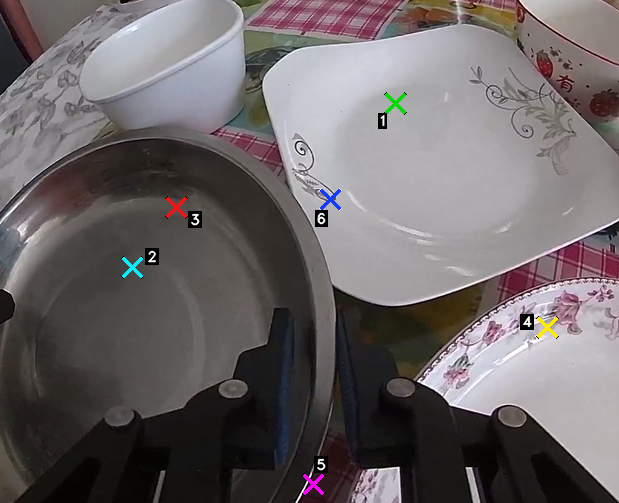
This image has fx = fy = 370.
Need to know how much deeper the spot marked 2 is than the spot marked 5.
The spot marked 2 is 60mm farther back.
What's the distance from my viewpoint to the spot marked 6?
It's 166mm away.
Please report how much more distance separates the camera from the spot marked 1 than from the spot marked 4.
Approximately 80mm.
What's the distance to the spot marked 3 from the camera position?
Roughly 189mm.
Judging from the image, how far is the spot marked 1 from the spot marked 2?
My estimate is 177mm.
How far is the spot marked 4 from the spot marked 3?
Estimated: 188mm.
